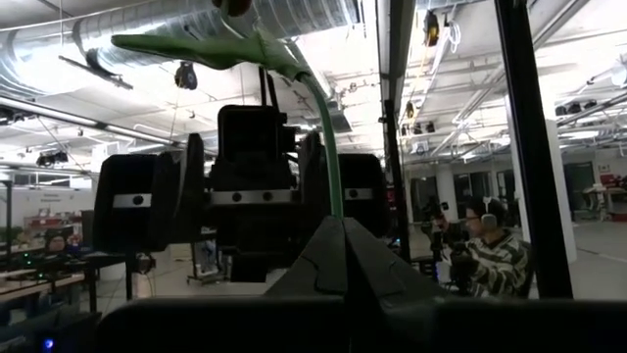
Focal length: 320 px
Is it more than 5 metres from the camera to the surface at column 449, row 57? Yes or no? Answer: no
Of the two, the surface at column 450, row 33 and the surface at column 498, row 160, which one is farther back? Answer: surface at column 498, row 160
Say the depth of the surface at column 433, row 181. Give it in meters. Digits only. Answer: 4.84
